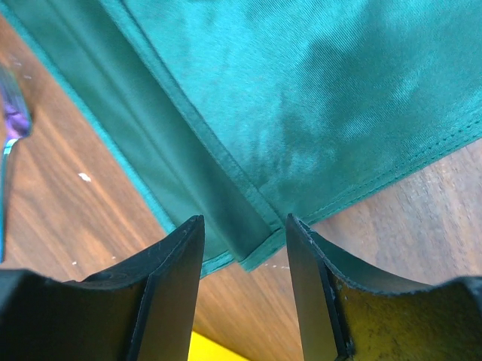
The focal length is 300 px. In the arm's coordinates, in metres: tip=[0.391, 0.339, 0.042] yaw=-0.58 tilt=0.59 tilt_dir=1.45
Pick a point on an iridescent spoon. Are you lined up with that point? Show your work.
Iridescent spoon: at (17, 116)
Where the gripper would land: (257, 201)
Offset right in the picture ~ -0.173 m
Offset up in the picture ~ 0.043 m
Picture right, in the arm's axes = (cos(yaw), sin(yaw)) = (cos(-0.58), sin(-0.58)) = (0.836, -0.548)
Picture up, in the arm's axes = (-sin(yaw), cos(yaw)) = (0.548, 0.836)
Move = offset right * picture right + offset up * picture up = -0.173 * (0.836, -0.548) + 0.043 * (0.548, 0.836) = (-0.121, 0.131) m
Target = tip + move = (0.391, 0.339) + (-0.121, 0.131) = (0.270, 0.470) m
Length of the move = sqrt((-0.121)**2 + 0.131**2) = 0.178 m
Lined up (within 0.02 m)? 0.178 >= 0.02, so no
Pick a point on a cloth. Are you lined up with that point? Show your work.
Cloth: at (246, 113)
Where the gripper would land: (257, 201)
Offset right in the picture ~ -0.006 m
Offset up in the picture ~ 0.050 m
Picture right, in the arm's axes = (cos(yaw), sin(yaw)) = (cos(-0.58), sin(-0.58)) = (0.836, -0.548)
Picture up, in the arm's axes = (-sin(yaw), cos(yaw)) = (0.548, 0.836)
Move = offset right * picture right + offset up * picture up = -0.006 * (0.836, -0.548) + 0.050 * (0.548, 0.836) = (0.022, 0.045) m
Target = tip + move = (0.391, 0.339) + (0.022, 0.045) = (0.413, 0.384) m
Length of the move = sqrt(0.022**2 + 0.045**2) = 0.050 m
Lined up (within 0.02 m)? 0.050 >= 0.02, so no
